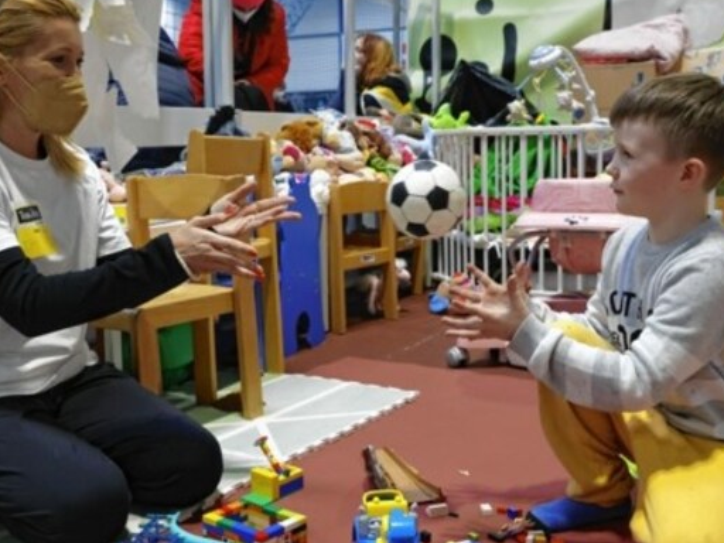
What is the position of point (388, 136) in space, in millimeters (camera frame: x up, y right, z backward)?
(624, 121, -4140)

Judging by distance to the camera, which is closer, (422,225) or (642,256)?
(642,256)

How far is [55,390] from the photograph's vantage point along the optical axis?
182 centimetres

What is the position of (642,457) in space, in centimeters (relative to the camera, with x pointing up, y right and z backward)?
(-31, 47, -150)

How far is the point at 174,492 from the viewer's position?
1.78m

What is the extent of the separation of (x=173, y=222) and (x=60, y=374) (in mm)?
859

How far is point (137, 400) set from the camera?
186 cm

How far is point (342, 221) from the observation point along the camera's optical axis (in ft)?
11.7

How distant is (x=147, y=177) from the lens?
2274 millimetres

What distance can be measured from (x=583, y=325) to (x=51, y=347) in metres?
1.02

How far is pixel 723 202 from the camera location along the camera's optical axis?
376 centimetres

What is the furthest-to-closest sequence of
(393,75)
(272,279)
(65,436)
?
1. (393,75)
2. (272,279)
3. (65,436)

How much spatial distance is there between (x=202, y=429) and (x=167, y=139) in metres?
1.75

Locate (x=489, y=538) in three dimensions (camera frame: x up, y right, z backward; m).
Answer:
(-0.48, 0.23, -1.63)

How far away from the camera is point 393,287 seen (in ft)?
12.1

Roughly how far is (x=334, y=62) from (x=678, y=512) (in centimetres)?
419

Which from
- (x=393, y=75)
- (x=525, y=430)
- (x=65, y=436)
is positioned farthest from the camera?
(x=393, y=75)

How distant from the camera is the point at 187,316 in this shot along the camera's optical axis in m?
2.27

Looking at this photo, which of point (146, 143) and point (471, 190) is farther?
point (471, 190)

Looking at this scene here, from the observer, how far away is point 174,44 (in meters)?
3.79

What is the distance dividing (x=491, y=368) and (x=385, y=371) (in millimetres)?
337

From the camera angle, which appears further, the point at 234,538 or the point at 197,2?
the point at 197,2

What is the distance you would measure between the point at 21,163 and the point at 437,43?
4.09 metres
